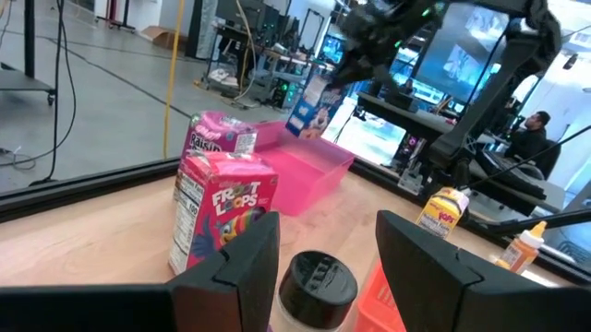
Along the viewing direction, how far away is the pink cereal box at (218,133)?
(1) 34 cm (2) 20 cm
(1)
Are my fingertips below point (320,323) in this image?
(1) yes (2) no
(2)
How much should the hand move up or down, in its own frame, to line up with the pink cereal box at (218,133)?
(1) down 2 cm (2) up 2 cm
(1)
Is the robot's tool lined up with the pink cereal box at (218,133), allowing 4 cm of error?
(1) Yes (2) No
(2)
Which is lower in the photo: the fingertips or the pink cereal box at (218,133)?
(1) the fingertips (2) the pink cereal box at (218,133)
(1)
